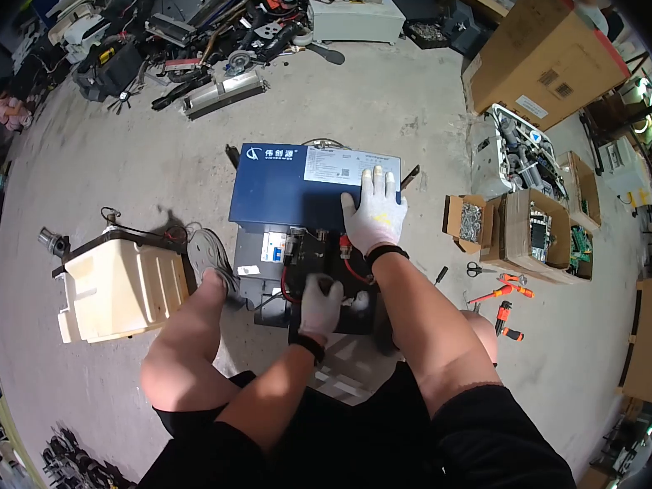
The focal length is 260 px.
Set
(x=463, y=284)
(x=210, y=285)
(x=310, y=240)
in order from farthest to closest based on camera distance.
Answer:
(x=463, y=284) → (x=210, y=285) → (x=310, y=240)

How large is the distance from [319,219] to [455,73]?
3.828 ft

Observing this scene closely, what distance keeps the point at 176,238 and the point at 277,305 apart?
15.49 inches

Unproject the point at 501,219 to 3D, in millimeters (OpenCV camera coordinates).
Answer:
(626, -97, 754)

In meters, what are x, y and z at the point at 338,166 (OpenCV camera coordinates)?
(0.025, -0.161, 0.514)

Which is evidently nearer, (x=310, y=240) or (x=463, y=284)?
(x=310, y=240)

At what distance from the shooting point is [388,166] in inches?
20.38

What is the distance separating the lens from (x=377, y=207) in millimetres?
475

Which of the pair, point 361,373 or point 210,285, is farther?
point 361,373

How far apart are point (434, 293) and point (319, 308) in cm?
22.8

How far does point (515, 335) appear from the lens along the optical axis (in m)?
0.819

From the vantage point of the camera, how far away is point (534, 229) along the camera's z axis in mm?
685

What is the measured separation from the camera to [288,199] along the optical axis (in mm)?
508

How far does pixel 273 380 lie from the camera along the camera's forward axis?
35.4 centimetres

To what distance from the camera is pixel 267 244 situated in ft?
2.044

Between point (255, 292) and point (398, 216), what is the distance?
0.444 metres

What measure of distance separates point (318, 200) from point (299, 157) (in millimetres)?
101

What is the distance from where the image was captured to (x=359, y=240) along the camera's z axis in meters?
0.465

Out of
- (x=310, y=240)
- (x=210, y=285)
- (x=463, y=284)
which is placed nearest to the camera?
(x=310, y=240)

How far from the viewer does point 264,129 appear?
35.50 inches

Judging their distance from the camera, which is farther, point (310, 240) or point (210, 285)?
point (210, 285)

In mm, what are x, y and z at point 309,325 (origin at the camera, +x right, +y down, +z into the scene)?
(-31, 150, 460)

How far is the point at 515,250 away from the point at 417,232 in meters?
0.364
